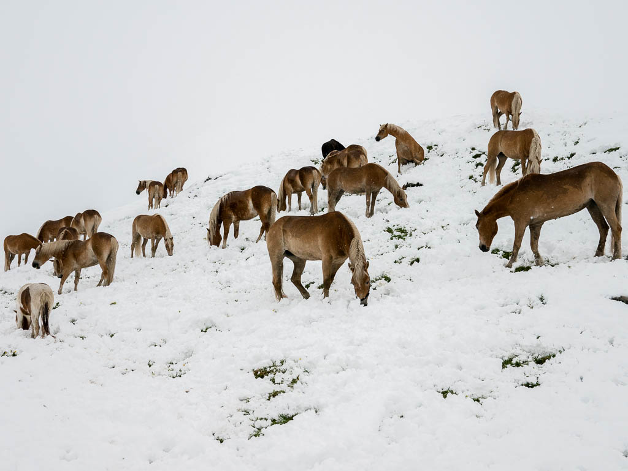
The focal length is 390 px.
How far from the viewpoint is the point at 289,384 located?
6.25m

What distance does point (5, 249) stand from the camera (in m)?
21.0

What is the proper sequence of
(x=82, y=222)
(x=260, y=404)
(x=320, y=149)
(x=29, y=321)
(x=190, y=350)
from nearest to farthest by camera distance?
(x=260, y=404) < (x=190, y=350) < (x=29, y=321) < (x=82, y=222) < (x=320, y=149)

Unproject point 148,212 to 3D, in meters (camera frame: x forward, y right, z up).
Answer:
(26.69, -11.36, 1.60)

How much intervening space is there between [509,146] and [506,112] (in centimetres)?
775

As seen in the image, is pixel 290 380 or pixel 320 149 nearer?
pixel 290 380

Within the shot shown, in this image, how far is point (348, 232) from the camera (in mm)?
8844

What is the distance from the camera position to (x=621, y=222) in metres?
9.26

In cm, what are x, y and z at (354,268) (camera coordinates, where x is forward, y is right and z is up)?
(838, 88, -71)

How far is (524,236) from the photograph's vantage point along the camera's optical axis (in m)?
10.4

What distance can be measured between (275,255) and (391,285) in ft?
9.70

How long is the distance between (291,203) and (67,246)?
9.34m

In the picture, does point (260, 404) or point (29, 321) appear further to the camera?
point (29, 321)

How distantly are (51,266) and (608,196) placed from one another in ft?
68.3

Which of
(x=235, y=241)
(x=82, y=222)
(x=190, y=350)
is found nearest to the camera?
(x=190, y=350)

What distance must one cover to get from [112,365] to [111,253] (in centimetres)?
695

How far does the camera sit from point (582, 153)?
14312mm

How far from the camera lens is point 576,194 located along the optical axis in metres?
8.24

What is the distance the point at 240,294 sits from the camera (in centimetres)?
1070

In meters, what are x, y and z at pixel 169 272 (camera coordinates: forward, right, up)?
(13.73, -5.09, -1.32)

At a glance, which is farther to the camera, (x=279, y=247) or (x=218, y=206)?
(x=218, y=206)

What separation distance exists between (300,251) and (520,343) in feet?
16.8

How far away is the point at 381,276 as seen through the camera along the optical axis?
33.3 ft
